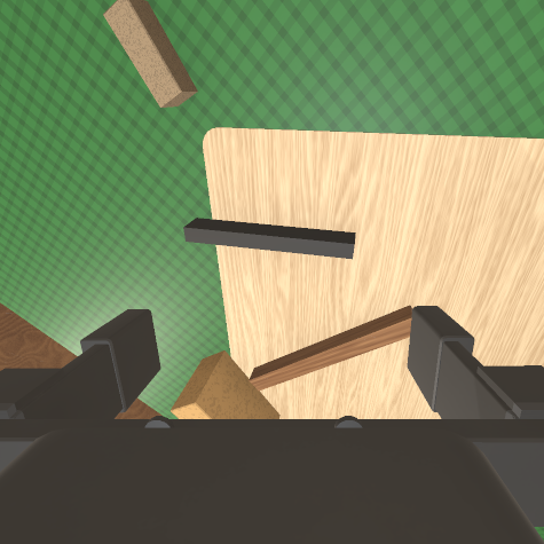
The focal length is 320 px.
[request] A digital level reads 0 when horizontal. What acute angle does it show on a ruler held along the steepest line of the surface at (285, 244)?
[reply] 1 deg
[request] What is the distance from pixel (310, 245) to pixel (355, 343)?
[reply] 3.9 inches
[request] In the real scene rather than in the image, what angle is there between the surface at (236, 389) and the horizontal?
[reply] 90 deg
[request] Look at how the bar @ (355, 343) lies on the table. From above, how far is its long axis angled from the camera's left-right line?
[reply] 37 deg
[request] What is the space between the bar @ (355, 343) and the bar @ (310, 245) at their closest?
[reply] 2.7 inches
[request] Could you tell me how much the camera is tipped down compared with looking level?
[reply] 58 deg
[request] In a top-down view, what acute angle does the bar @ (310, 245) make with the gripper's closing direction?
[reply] 3 deg
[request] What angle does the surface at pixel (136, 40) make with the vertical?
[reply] 90 deg
